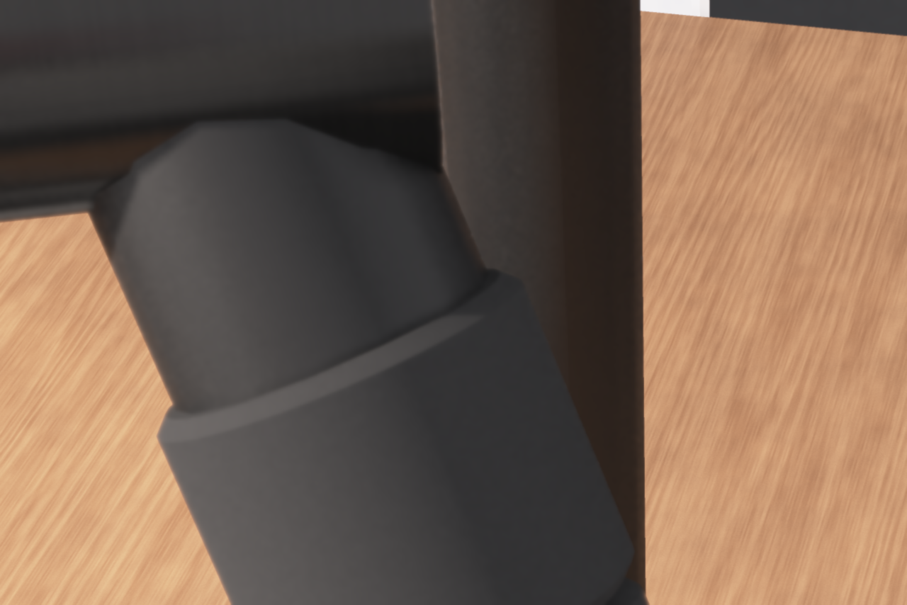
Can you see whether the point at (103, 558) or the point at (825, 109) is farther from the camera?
The point at (825, 109)

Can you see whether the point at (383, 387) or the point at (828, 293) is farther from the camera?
The point at (828, 293)

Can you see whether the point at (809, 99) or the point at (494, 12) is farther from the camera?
The point at (809, 99)

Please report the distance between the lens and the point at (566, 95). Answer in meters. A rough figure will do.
About 0.7 metres

